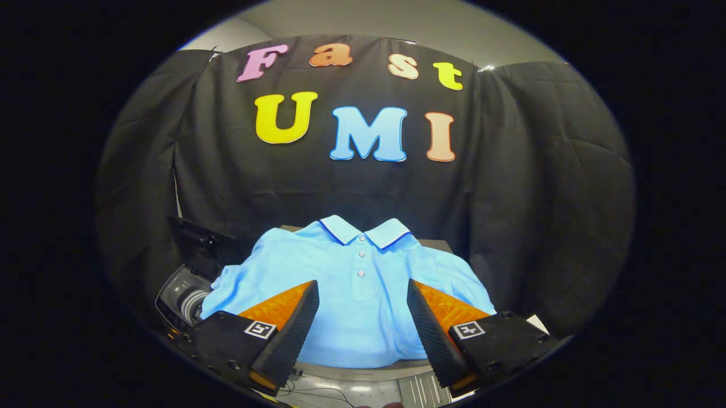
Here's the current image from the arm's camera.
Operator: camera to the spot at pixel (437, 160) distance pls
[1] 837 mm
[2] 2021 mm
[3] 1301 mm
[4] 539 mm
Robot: [1] 837 mm
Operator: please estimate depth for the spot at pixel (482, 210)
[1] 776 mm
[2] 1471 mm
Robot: [1] 776 mm
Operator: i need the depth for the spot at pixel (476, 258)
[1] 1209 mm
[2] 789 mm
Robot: [2] 789 mm
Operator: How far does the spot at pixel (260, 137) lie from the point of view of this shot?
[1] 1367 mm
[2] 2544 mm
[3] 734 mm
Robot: [3] 734 mm
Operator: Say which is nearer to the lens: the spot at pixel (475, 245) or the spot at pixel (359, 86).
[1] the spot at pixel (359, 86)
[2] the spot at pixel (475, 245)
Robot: [1] the spot at pixel (359, 86)
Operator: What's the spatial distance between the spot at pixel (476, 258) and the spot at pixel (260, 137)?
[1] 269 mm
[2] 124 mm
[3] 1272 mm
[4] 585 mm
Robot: [3] 1272 mm
